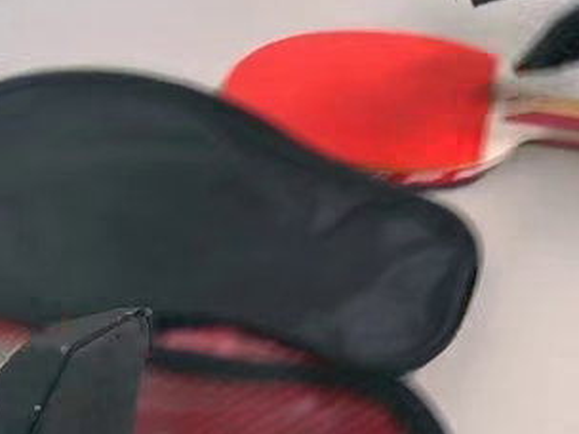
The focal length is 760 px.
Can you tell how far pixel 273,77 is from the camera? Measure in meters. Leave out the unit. 0.427
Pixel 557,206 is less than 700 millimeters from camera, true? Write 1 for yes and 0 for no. 1
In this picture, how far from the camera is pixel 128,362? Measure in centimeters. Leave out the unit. 9.4
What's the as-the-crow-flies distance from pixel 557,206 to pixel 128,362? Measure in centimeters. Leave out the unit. 29.1
